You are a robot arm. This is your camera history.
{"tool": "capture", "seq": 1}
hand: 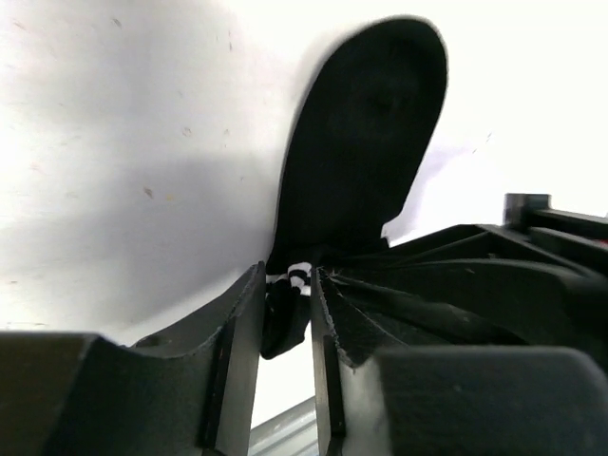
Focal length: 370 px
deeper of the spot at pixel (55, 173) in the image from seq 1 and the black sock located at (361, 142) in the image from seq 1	black sock located at (361, 142) in the image from seq 1
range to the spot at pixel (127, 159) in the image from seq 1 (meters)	0.12
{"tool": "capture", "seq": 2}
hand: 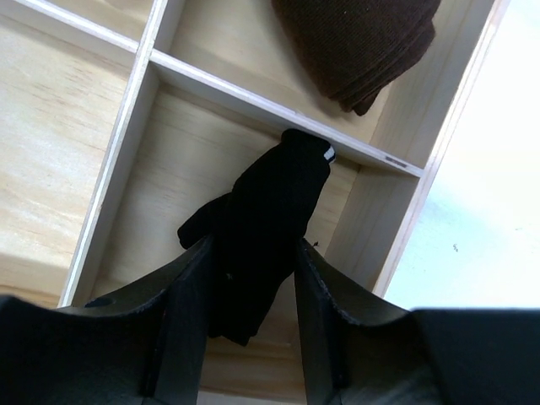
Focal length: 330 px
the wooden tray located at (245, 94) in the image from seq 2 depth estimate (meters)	0.12
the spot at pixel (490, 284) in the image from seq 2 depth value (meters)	0.21
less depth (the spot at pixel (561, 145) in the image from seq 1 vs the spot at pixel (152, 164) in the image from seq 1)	spot at pixel (152, 164) in the image from seq 1
